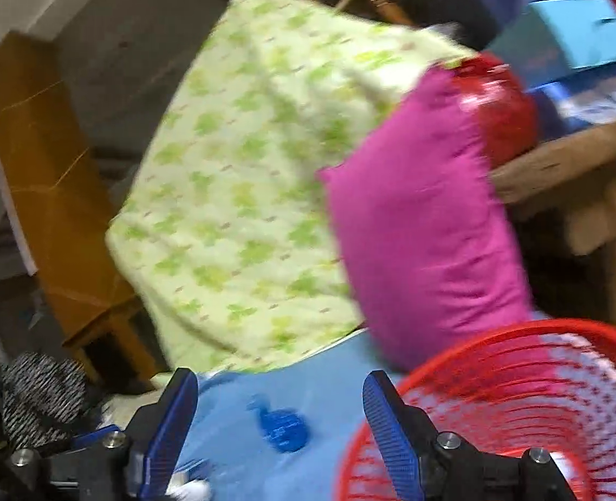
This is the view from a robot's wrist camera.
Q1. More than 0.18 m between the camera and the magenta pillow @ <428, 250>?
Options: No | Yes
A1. Yes

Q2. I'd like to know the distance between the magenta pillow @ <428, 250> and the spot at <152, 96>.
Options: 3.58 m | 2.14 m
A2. 3.58 m

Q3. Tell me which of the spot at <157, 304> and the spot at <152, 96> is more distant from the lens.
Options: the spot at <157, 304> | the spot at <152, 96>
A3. the spot at <152, 96>

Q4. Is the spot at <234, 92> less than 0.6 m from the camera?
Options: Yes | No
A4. No

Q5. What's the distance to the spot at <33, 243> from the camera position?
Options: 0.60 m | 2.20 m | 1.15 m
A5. 1.15 m

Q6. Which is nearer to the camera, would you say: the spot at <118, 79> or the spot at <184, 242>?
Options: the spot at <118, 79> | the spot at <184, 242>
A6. the spot at <184, 242>

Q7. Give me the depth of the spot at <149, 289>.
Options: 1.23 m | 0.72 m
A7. 1.23 m

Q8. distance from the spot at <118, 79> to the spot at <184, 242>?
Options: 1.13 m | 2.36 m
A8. 2.36 m

